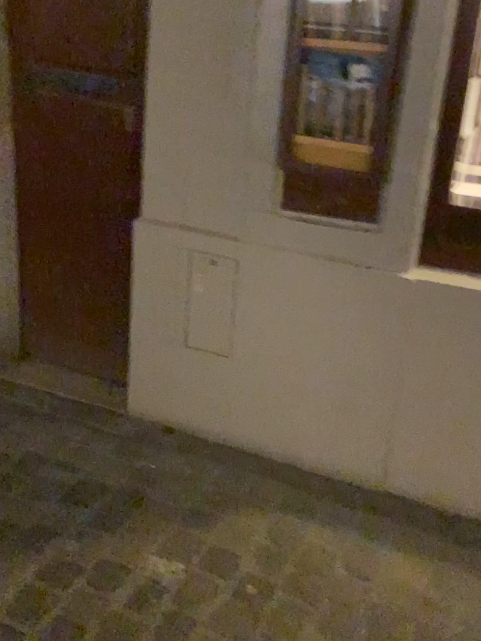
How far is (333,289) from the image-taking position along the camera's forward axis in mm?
2096

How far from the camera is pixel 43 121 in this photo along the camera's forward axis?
247 cm

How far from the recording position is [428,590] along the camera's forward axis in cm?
191

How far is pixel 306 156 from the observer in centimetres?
202

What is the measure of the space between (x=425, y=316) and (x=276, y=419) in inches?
21.0

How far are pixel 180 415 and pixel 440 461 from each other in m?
0.75

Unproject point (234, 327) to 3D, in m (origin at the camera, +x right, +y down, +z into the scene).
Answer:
(-0.02, 0.02, 2.25)

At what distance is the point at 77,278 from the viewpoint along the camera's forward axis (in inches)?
103

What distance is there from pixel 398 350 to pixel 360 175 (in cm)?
46

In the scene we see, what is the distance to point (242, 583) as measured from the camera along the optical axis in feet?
6.21

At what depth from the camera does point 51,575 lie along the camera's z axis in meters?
1.85

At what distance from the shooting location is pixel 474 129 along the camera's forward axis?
255 centimetres

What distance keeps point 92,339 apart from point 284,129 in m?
1.03

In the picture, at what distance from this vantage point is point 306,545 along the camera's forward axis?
6.64 feet

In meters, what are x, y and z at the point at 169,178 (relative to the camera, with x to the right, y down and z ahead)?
(-0.19, -0.39, 2.19)

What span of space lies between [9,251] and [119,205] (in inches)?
18.6

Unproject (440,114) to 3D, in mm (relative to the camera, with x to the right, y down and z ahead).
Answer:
(475, -490, 1901)

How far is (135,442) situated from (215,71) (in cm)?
107
